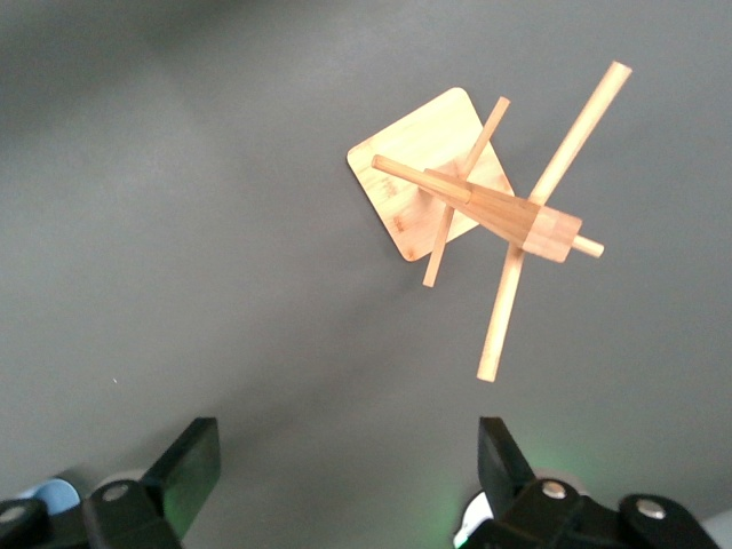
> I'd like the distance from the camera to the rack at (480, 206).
Around 30.7cm
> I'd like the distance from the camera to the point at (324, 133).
Around 53.1cm
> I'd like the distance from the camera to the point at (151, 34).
Around 49.0cm
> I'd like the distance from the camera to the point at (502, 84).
Around 52.9cm
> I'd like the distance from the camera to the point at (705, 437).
Around 69.2cm
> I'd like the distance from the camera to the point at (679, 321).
Around 63.3cm
